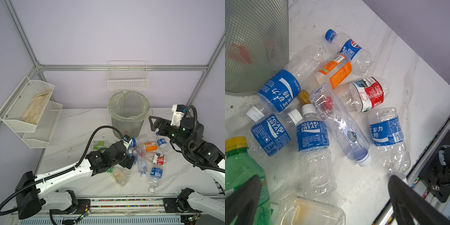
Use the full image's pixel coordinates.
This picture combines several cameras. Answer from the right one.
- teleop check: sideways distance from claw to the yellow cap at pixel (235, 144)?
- left 12.7 cm
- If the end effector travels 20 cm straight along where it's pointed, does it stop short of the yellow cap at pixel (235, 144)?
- no
